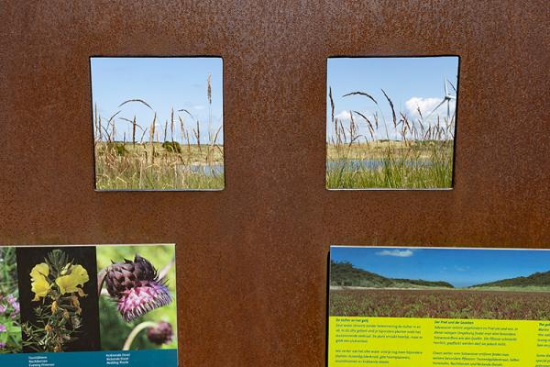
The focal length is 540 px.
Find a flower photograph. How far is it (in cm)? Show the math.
Location: (58, 298)
Edge pixels: (53, 248), (63, 350)
Apparent size = √((63 − 53)² + (350 − 248)²) = 102 px
Actual size ≈ 15.5 cm
Distance = focal length × actual size ÷ apparent size = 540 × 15.5 ÷ 102 = 82.1 cm
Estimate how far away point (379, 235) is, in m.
0.81
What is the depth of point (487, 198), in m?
0.80
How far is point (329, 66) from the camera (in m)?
0.78
